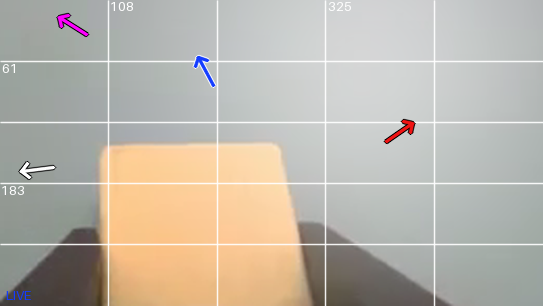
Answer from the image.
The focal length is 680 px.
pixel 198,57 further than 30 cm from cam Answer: No.
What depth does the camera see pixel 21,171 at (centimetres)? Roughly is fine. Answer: 12 cm.
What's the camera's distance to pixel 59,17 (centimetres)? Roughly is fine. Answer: 14 cm.
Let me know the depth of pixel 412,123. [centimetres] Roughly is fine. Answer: 14 cm.
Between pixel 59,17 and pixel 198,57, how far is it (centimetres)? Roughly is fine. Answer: 3 cm.
